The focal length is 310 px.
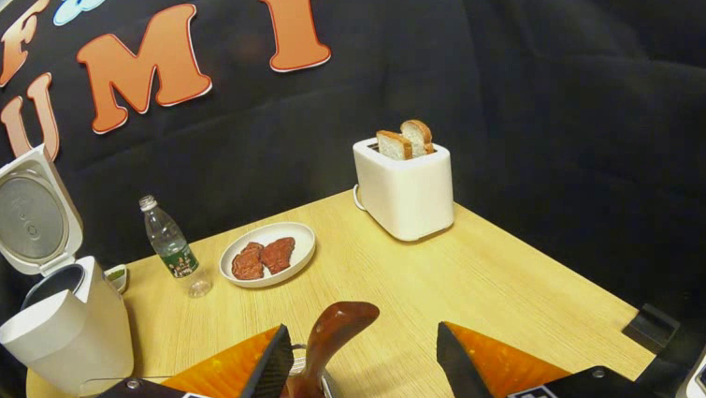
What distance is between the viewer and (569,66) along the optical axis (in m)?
0.522

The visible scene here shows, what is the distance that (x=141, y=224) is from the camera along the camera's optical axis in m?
0.713

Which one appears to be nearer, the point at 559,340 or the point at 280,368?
the point at 280,368

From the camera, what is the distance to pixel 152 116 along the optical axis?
61.9cm

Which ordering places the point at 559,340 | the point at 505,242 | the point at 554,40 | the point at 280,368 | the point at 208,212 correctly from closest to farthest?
the point at 280,368 → the point at 559,340 → the point at 505,242 → the point at 554,40 → the point at 208,212

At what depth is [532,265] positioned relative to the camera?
0.386 meters

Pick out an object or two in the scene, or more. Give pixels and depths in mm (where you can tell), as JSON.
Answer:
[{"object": "open rice cooker", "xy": [70, 327]}, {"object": "toaster", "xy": [405, 191], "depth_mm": 471}, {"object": "wooden spoon", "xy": [323, 360]}, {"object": "plastic bottle", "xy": [173, 244], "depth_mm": 447}]

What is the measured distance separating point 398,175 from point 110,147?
747mm

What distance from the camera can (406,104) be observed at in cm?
82.3

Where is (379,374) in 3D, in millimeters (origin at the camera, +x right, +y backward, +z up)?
(29, -286, -224)

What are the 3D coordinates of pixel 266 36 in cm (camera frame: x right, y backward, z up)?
(-22.3, -63.7, 46.5)

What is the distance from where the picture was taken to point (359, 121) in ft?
2.655

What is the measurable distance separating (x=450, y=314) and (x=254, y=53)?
75.6 centimetres

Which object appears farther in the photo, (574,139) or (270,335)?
(574,139)

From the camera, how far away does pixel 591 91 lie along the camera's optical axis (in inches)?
19.67

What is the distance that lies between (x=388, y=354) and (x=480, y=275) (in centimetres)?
19.0

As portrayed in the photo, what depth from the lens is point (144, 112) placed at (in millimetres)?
605

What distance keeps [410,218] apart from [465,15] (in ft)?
2.543
